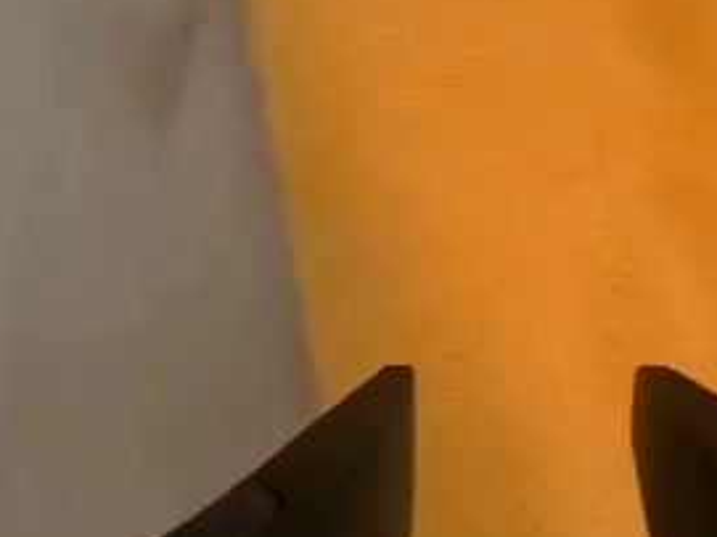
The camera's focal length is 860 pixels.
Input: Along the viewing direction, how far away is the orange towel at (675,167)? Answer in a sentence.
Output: From where the picture was taken, the orange towel at (675,167) is about 16.4 cm away.
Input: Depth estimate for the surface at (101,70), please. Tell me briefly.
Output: The depth at the surface at (101,70) is 15.6 cm.
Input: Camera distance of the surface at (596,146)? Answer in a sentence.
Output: Judging by eye, the surface at (596,146) is 16.3 cm from the camera.
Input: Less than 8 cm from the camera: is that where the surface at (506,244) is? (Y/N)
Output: N
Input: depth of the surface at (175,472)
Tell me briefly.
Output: The depth of the surface at (175,472) is 15.1 cm.
